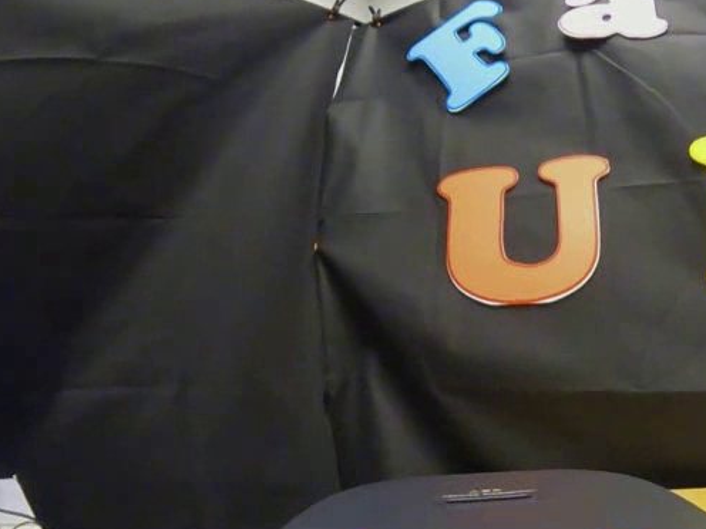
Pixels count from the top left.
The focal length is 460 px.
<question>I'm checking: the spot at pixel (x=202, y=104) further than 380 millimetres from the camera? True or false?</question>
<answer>true</answer>
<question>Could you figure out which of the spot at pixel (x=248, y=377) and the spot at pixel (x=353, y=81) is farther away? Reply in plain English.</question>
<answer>I think the spot at pixel (x=353, y=81).</answer>
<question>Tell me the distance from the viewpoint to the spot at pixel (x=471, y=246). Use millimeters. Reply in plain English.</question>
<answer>The camera is 779 millimetres from the spot at pixel (x=471, y=246).</answer>
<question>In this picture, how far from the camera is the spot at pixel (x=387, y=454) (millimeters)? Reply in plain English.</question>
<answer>The depth is 798 millimetres.</answer>
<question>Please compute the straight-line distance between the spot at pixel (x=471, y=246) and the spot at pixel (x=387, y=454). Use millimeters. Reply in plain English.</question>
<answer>474 millimetres or so.</answer>
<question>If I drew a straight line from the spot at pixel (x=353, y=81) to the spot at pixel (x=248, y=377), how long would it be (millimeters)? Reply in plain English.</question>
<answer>About 809 millimetres apart.</answer>
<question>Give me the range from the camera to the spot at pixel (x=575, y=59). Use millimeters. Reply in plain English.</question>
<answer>I'd estimate 743 millimetres.</answer>
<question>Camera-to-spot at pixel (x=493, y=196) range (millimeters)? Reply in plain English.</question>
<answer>Close to 788 millimetres.</answer>
